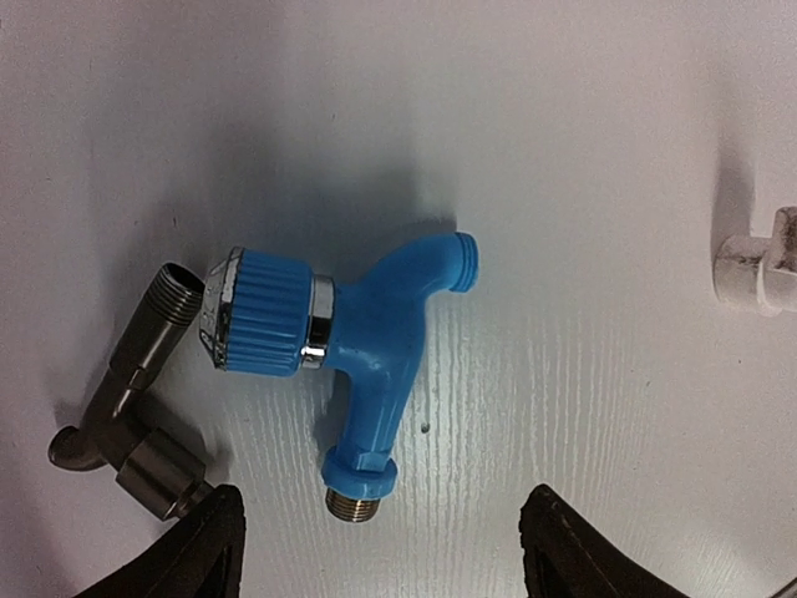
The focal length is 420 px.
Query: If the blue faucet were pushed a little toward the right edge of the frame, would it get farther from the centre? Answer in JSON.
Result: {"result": "no"}
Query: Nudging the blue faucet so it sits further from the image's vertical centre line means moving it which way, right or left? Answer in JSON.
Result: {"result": "left"}
